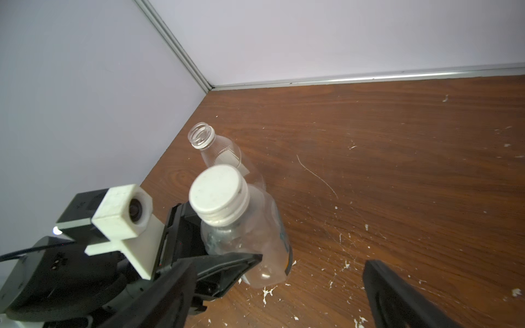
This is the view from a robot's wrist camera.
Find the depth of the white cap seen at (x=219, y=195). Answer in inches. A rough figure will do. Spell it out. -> five inches
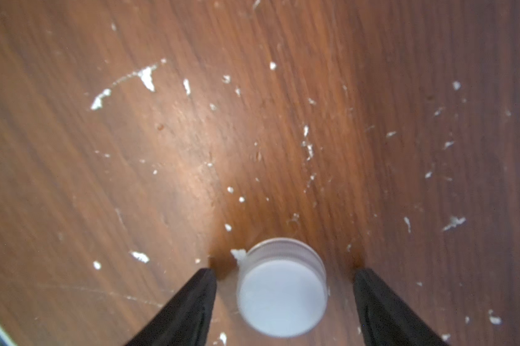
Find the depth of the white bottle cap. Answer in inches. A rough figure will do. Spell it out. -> three inches
